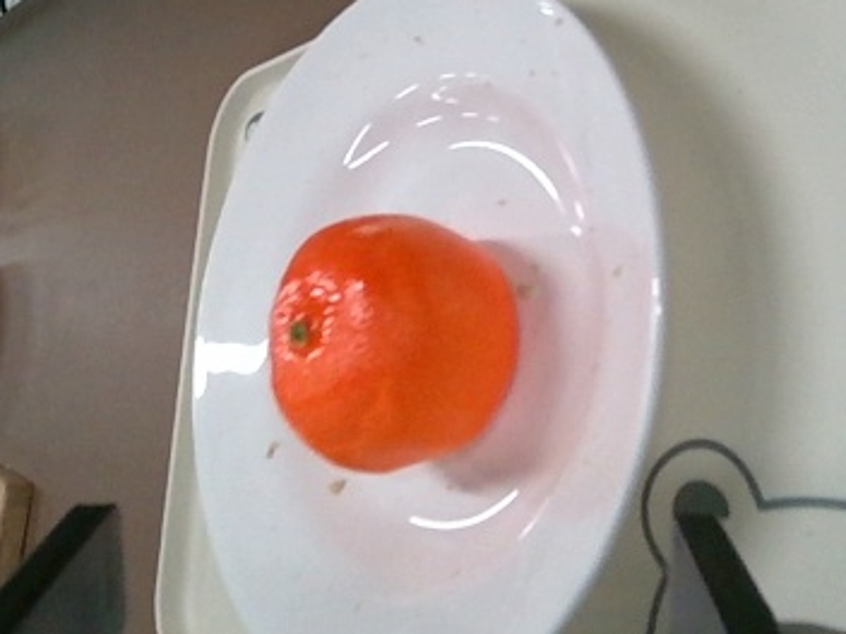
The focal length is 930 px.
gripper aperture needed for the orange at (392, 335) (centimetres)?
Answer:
7.0 centimetres
